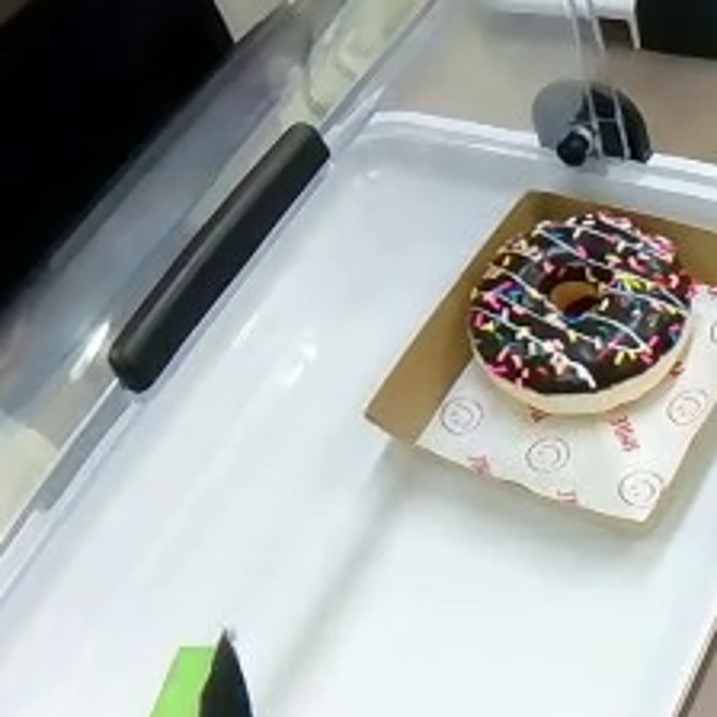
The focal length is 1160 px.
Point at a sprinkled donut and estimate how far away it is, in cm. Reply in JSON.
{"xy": [577, 324], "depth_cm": 47.0}
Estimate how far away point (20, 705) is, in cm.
43.6
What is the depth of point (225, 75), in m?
0.393
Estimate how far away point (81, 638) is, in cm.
45.3
